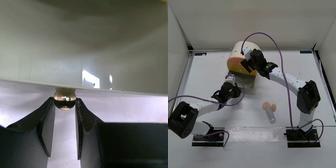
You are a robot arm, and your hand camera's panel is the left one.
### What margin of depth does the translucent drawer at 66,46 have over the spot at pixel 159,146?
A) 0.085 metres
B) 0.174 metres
B)

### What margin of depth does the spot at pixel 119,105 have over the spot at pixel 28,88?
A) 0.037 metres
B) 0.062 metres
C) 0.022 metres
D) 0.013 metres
B)

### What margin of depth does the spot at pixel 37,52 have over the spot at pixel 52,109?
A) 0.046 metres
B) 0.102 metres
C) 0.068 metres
C)

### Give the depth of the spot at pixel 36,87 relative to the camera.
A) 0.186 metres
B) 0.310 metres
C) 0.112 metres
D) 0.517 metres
A)

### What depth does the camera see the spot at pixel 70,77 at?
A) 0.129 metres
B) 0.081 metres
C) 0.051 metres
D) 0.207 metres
D)

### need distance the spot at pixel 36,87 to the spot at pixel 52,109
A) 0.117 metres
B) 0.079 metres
B)

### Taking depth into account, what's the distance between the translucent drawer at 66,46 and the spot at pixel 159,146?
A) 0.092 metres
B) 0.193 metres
B)

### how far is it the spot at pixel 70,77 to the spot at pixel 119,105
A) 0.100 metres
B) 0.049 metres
A)

